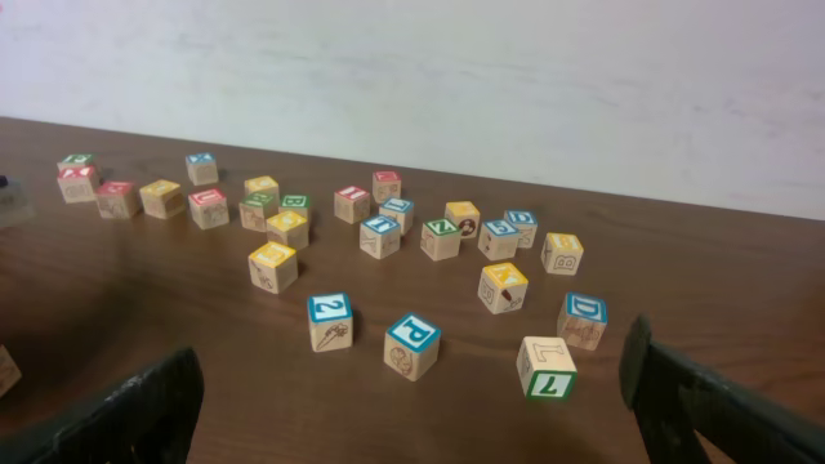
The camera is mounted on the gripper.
Input: Which direction, left or right as seen in the image, should the block at 414,335 be nudged to get it farther from the blue-faced cube at 583,315?
Output: left
Input: A bar sliding in from the right side of the image would reach which one last, the blue-faced cube at 583,315 or the block at 414,335?
Output: the block
